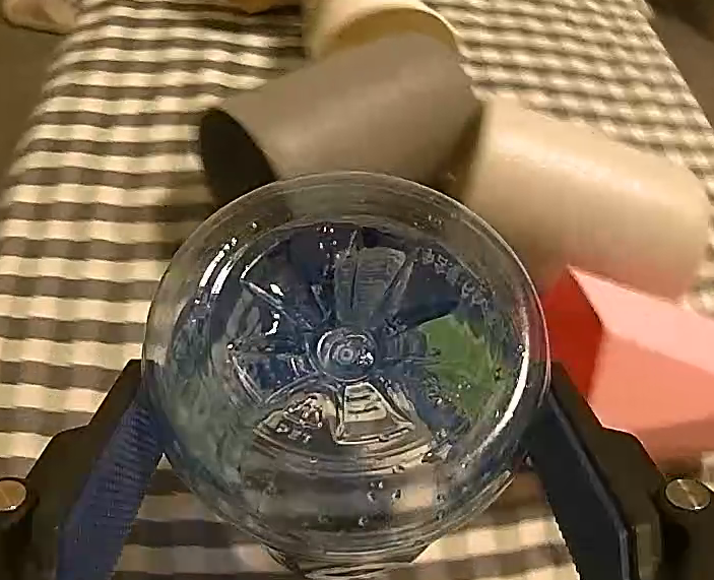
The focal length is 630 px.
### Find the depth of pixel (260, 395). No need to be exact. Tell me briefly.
11 cm, roughly.

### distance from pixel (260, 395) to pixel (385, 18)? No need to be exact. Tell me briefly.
Close to 19 cm.

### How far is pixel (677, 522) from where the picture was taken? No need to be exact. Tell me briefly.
Depth: 7 cm.

